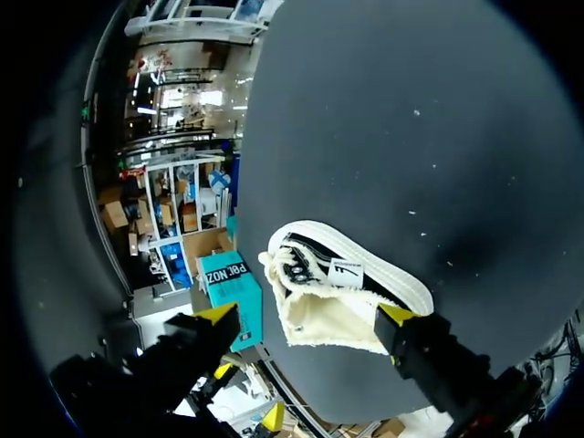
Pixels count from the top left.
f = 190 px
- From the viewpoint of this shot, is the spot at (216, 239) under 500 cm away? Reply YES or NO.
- YES
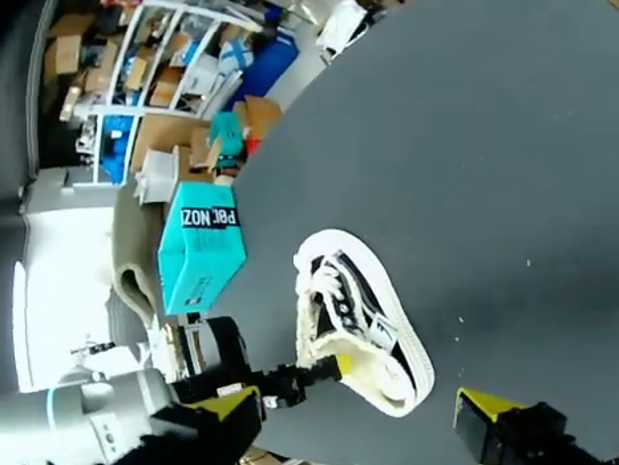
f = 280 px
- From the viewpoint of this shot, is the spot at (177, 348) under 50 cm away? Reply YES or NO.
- NO
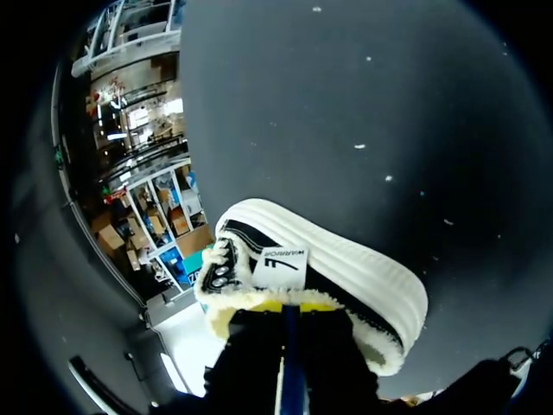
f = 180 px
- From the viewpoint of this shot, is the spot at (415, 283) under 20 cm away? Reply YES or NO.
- YES
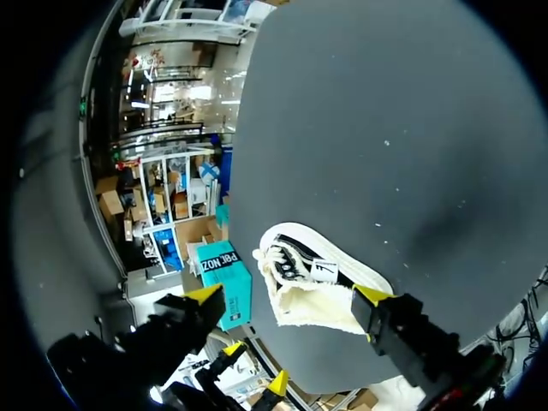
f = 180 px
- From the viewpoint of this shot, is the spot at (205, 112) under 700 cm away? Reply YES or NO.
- YES
